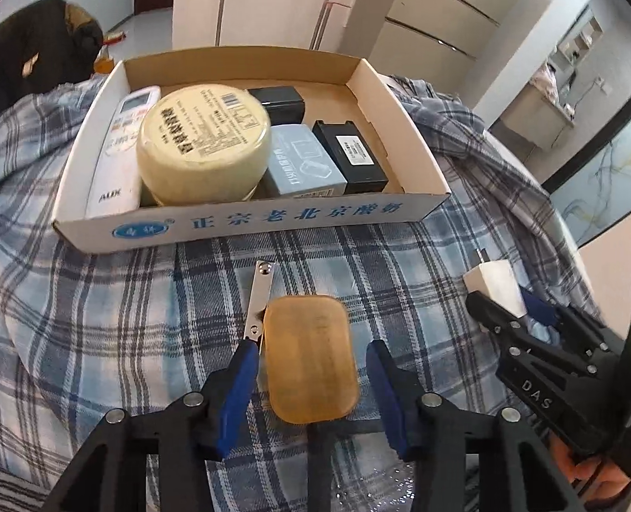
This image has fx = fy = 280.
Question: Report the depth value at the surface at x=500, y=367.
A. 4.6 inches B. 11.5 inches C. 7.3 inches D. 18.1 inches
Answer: A

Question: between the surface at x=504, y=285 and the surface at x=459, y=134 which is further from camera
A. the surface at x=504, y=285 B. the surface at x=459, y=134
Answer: B

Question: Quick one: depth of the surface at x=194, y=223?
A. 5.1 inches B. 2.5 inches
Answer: A

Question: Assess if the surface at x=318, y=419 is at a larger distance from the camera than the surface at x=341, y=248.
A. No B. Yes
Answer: A

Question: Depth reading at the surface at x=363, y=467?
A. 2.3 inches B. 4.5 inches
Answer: B

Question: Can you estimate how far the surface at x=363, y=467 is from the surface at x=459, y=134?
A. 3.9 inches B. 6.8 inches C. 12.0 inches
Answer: C

